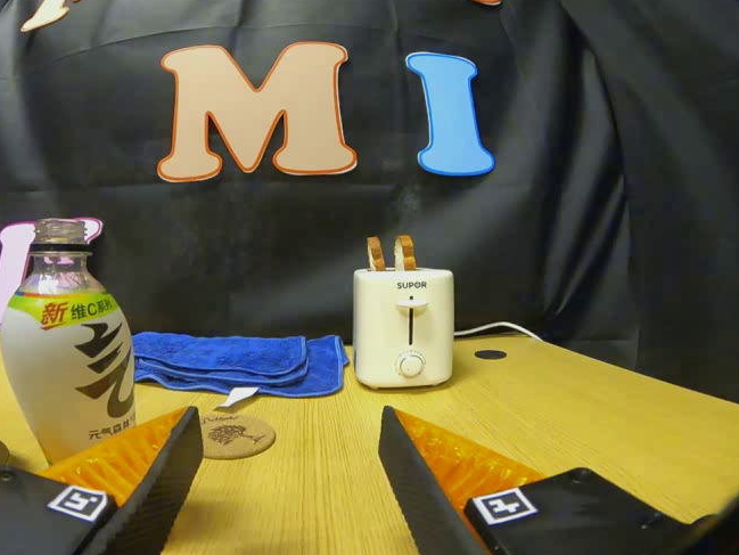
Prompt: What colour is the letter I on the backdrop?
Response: Light blue

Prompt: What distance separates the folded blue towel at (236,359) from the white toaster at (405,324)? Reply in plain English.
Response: About 25.8 centimeters.

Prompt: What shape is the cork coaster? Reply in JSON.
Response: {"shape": "round"}

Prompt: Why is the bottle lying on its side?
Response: The bottle isn't lying on its side; it is standing upright.

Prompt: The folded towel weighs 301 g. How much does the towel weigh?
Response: 301 g

